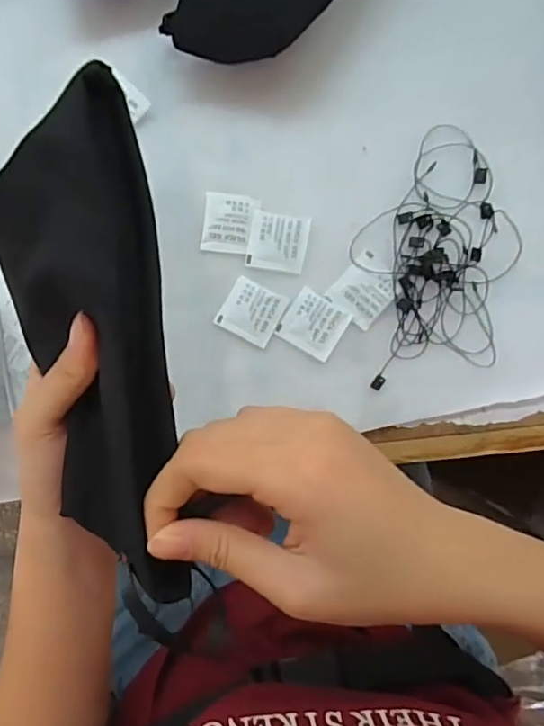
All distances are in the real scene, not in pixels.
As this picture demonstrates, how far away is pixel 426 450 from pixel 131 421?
0.27m

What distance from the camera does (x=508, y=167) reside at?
42.3 cm

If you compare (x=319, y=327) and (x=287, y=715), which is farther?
(x=319, y=327)

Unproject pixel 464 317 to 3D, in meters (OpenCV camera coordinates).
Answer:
(0.131, -0.028, 0.417)

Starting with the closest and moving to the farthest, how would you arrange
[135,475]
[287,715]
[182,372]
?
1. [135,475]
2. [287,715]
3. [182,372]

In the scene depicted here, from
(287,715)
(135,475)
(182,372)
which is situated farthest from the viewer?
(182,372)

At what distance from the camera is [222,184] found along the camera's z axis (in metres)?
0.42

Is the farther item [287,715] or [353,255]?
[353,255]

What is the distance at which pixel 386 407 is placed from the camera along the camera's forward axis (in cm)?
40.9

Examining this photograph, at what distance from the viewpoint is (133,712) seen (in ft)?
1.03

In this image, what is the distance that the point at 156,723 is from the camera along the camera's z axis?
0.30 meters

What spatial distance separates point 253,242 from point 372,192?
0.296 feet

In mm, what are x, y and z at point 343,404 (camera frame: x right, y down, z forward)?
(49, 33, 408)

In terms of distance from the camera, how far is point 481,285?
417 mm

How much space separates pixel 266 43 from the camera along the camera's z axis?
1.330 feet

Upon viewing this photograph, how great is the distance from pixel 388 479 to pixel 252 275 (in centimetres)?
22.8

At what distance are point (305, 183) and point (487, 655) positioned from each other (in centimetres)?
36.1

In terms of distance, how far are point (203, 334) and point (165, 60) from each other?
19.4 centimetres

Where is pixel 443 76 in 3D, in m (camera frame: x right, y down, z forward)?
(0.111, -0.189, 0.421)

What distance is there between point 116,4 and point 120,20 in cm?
1.1

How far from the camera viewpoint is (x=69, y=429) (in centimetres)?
23.7

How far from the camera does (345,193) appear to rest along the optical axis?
0.42 meters
